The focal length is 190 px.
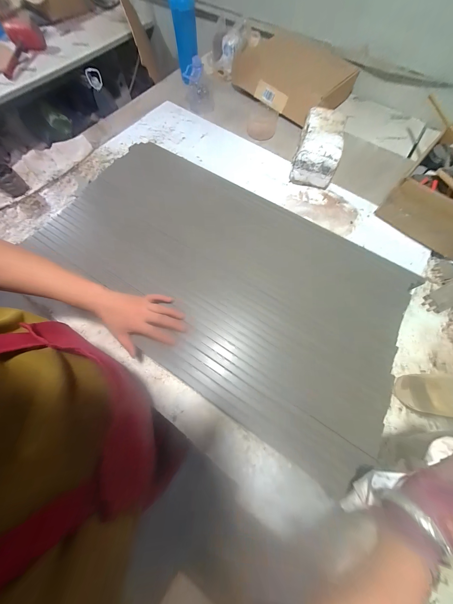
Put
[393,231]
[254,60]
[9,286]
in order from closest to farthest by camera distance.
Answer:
[9,286] → [393,231] → [254,60]

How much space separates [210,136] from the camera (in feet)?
2.38

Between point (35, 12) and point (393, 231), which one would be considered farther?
point (35, 12)

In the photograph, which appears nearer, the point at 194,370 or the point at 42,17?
the point at 194,370

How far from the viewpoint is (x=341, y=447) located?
33.1 cm

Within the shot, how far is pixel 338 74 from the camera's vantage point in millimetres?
682

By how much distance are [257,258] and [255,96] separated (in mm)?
784

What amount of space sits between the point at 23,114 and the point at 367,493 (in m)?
2.13

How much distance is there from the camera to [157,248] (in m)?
0.47

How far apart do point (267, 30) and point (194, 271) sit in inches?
48.06

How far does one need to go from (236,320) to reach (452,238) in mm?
608

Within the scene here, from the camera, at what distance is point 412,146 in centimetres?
75.1

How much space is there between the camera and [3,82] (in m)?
0.92

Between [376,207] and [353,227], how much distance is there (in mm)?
117

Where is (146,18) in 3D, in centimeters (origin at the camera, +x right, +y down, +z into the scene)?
(-50.1, -176.2, 119.9)

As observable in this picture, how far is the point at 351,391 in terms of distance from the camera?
365 mm

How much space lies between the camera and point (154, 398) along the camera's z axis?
40.4 centimetres

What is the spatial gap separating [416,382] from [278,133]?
0.90 metres

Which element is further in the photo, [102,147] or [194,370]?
[102,147]

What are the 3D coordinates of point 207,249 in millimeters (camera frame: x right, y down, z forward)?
(-46, -128, 472)

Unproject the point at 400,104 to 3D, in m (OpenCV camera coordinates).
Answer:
(0.772, -0.879, 0.856)

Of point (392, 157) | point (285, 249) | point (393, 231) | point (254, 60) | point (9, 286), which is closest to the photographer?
point (9, 286)

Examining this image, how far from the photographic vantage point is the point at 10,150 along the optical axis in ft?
3.85
